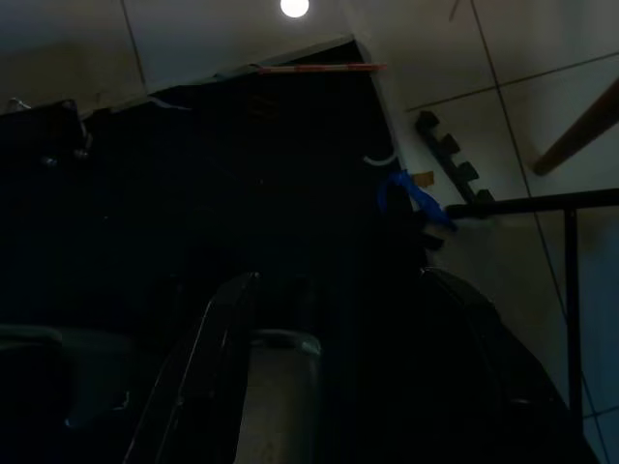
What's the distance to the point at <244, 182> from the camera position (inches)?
Estimated at 26.6 inches.
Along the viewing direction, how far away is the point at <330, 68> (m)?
The depth is 0.689 meters.
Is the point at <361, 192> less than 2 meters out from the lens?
yes
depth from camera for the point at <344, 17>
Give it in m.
Roughly 0.736 meters from the viewpoint.
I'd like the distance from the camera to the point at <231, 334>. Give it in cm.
Roughly 8.3 centimeters from the viewpoint.
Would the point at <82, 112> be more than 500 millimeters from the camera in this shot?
yes
